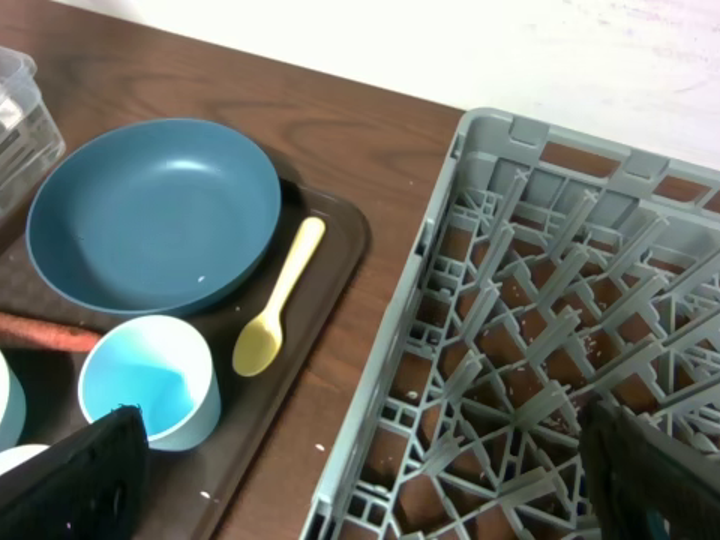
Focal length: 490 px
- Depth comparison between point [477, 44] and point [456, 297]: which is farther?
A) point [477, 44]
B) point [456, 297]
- A)
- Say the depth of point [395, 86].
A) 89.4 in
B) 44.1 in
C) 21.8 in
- C)
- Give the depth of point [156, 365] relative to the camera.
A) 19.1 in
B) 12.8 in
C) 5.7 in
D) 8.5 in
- B)
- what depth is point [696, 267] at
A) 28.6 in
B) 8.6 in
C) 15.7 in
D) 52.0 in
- C)
